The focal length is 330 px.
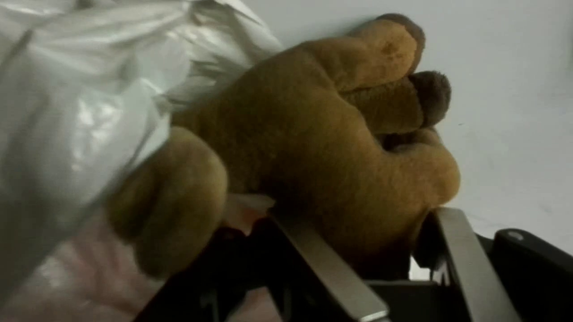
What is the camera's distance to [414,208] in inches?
4.96

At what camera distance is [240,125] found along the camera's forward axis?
5.16 inches

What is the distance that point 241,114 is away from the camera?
0.431 feet

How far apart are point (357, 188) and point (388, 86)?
0.053 metres

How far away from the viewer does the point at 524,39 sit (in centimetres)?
16.1

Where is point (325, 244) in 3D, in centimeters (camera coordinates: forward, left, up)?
(10.3, -1.2, -2.6)

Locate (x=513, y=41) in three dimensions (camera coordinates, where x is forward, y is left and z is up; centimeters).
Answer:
(16.2, -11.1, 6.0)

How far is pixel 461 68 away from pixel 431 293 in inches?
5.08

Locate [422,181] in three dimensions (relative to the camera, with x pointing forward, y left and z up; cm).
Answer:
(12.8, -5.2, -0.7)

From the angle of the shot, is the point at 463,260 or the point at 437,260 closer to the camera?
the point at 463,260

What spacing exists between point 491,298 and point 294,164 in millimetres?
73

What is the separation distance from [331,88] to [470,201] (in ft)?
0.425

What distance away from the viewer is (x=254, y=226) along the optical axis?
0.128 m

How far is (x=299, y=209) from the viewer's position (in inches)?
4.94

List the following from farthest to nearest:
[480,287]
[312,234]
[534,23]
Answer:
1. [534,23]
2. [312,234]
3. [480,287]

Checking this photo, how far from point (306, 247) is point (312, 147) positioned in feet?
0.129

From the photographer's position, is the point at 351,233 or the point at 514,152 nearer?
the point at 351,233

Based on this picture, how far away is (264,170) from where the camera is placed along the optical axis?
129 millimetres

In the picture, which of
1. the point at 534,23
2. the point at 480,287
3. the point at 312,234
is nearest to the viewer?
the point at 480,287

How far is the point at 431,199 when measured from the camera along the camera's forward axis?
129 mm

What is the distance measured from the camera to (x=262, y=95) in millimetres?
130

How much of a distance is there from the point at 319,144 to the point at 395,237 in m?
0.045
